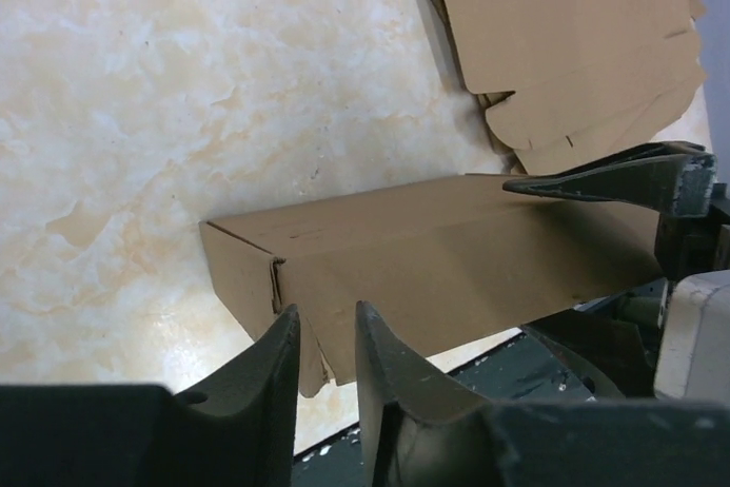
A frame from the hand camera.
distance left right from fingers to the box near (469, 257)?
1: 60 mm left 2: 60 mm right
Answer:
2
The box near (469, 257): how far in front of the fingers, along the direction the hand points?
1: 21 mm 2: 43 mm
Answer:
2
